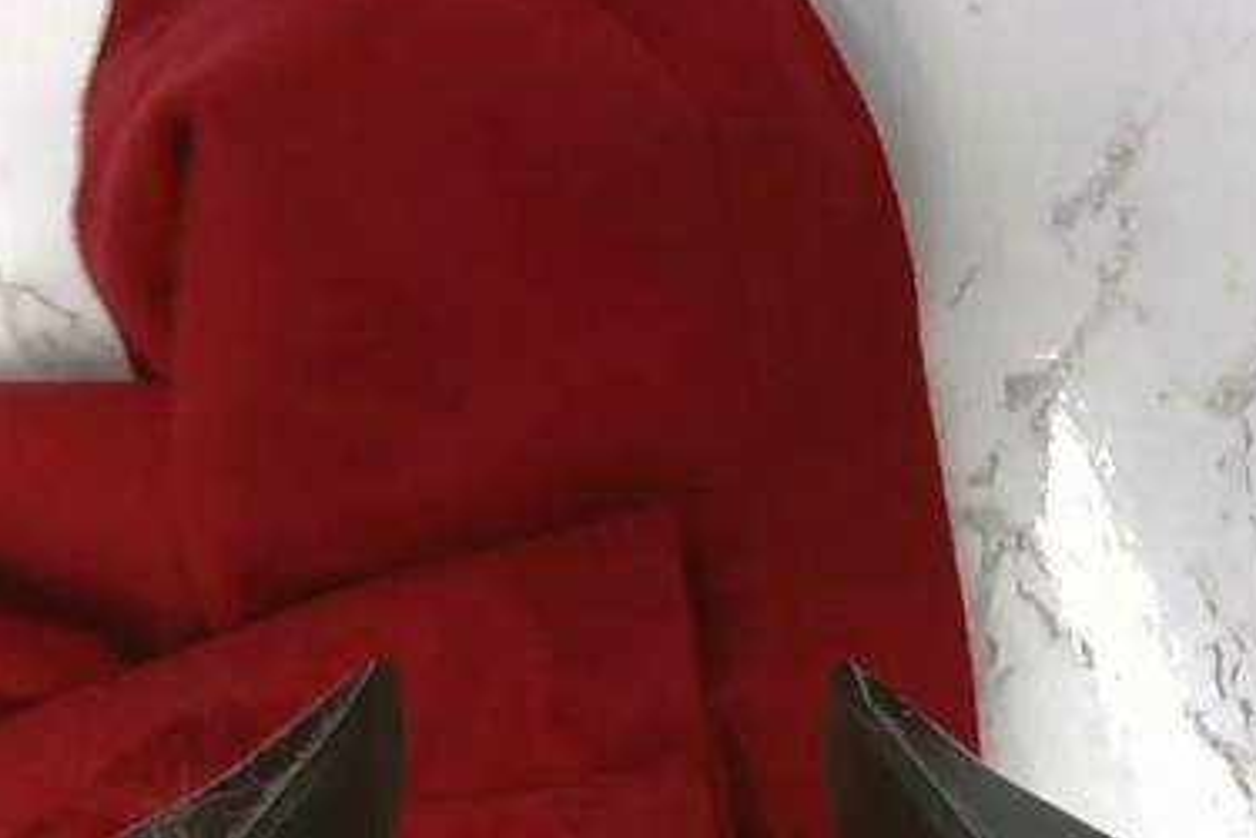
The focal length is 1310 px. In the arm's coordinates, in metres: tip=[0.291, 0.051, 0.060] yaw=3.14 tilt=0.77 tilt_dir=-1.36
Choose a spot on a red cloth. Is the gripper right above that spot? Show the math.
Red cloth: at (494, 226)
Where the gripper would land: (662, 642)
Gap right in the picture ~ -0.019 m
Gap up in the picture ~ 0.056 m
Picture right, in the arm's axes = (cos(yaw), sin(yaw)) = (cos(3.14), sin(3.14)) = (-1.000, 0.002)
Picture up, in the arm's axes = (-sin(yaw), cos(yaw)) = (-0.002, -1.000)
Move = gap right * picture right + gap up * picture up = -0.019 * (-1.000, 0.002) + 0.056 * (-0.002, -1.000) = (0.019, -0.056) m
Goal = tip + move = (0.291, 0.051) + (0.019, -0.056) = (0.310, -0.005) m
Length of the move = sqrt(0.019**2 + (-0.056)**2) = 0.059 m
Lined up (within 0.02 m)? 0.059 >= 0.02, so no
